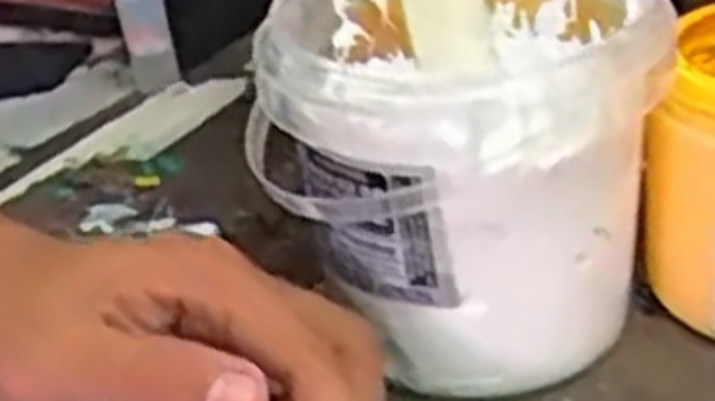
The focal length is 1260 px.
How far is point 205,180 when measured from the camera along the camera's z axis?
0.56 metres

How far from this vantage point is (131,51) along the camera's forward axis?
2.46 m

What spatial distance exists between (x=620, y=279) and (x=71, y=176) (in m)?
0.27

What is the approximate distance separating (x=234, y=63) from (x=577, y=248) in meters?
0.31

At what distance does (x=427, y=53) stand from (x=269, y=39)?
0.06 m

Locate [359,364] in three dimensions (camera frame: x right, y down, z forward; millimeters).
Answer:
(1, 48, 366)

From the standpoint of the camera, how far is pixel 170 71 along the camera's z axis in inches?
94.61

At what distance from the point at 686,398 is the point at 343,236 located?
0.12 metres

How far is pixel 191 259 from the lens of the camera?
1.210 ft

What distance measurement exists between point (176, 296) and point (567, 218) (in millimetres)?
116

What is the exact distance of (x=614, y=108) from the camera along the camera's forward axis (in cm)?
36.8

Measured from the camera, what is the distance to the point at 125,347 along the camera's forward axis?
0.34m

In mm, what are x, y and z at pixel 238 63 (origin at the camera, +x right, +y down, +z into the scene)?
(-60, -70, 650)

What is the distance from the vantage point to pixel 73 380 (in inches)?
13.74

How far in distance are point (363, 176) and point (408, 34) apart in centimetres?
7.5

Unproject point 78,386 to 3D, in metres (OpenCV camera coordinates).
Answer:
(-0.076, 0.051, 0.347)

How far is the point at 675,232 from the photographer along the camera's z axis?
409 millimetres

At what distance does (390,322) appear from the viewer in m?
0.39
